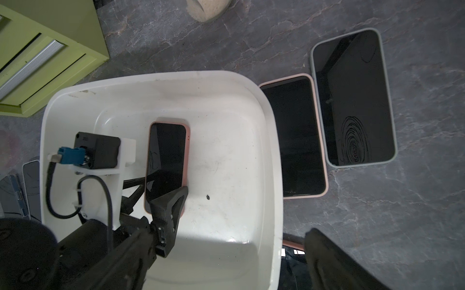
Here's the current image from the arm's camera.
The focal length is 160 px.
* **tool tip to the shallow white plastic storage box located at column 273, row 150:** 8.9 centimetres.
